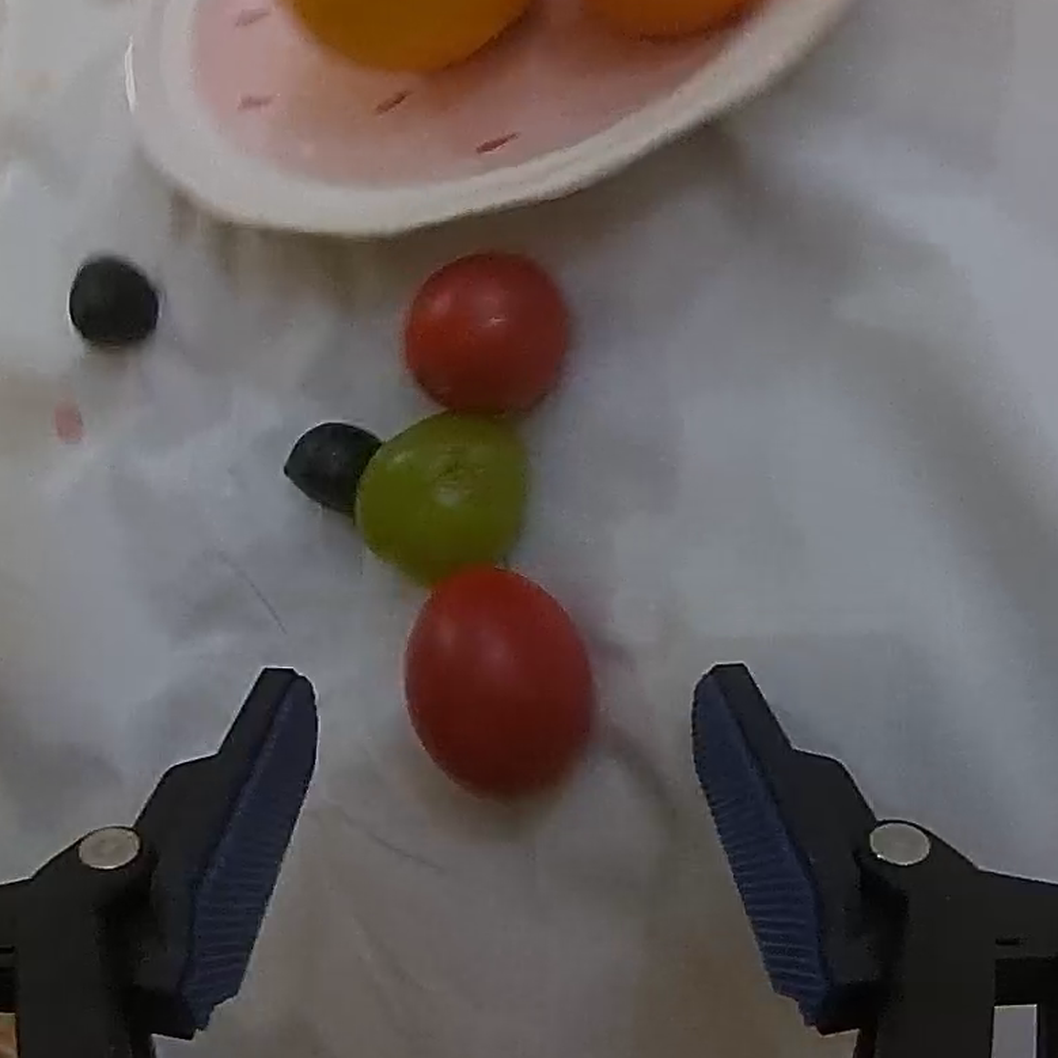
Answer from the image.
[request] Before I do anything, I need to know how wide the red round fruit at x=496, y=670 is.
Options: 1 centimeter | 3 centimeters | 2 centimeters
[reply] 3 centimeters
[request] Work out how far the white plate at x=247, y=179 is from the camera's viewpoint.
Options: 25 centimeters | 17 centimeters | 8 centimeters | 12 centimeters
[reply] 17 centimeters
